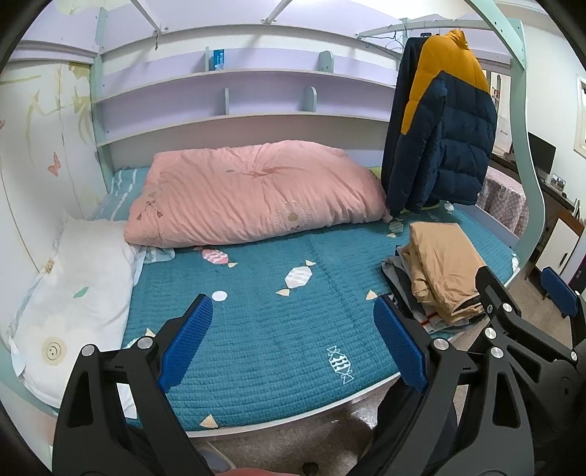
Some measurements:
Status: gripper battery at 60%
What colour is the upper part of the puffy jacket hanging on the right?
Mustard yellow
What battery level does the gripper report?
The gripper's battery is at 60%.
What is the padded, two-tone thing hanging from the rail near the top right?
It is a puffer jacket.
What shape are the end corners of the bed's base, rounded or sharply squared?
Rounded
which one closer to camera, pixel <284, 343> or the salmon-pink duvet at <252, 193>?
Pixel <284, 343>.
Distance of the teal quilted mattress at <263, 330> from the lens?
19.5 in.
